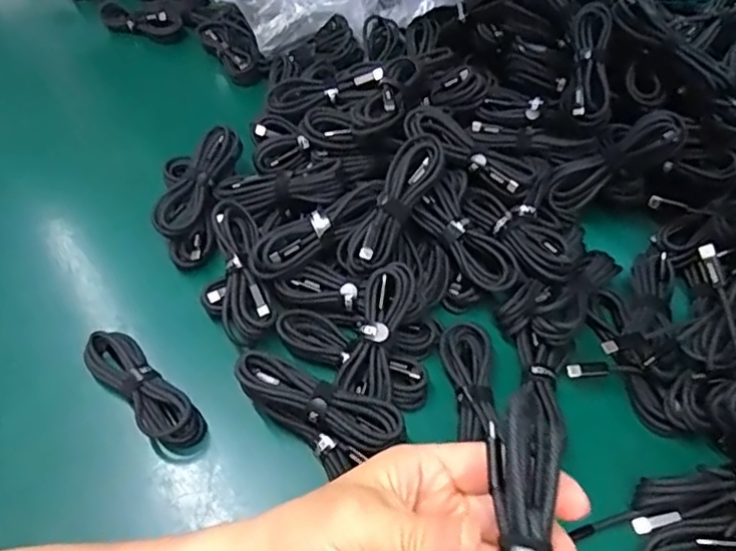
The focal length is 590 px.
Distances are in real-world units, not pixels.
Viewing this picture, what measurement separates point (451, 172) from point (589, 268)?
4.98 inches

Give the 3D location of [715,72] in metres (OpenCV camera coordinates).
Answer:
(0.276, -0.161, 0.471)

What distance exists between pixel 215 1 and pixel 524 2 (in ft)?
1.246

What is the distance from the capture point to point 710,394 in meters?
0.362

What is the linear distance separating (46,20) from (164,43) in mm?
164

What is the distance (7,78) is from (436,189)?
0.523 m

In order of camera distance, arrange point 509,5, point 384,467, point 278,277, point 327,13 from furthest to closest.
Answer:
point 327,13, point 509,5, point 278,277, point 384,467

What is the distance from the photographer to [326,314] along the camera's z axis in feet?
1.423

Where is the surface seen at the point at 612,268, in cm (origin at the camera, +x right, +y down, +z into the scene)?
(18.4, -0.5, 44.7)

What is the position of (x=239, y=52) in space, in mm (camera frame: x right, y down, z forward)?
(-140, -242, 643)

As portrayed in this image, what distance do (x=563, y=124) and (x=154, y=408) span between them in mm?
384

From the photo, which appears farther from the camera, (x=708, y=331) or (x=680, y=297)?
(x=680, y=297)

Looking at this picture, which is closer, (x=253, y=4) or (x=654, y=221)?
(x=654, y=221)

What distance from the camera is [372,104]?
0.477 meters

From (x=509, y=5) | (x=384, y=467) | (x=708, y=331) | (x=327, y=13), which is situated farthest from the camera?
(x=327, y=13)

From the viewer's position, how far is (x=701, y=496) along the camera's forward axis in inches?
13.56

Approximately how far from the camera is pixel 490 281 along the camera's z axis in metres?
0.430

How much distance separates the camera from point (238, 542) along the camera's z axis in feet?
0.816

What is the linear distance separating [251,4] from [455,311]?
16.63 inches

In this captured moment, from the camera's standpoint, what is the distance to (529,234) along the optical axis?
0.445 meters

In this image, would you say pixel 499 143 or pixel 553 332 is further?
pixel 499 143

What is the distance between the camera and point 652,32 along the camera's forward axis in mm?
476

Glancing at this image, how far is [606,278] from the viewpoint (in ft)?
1.451
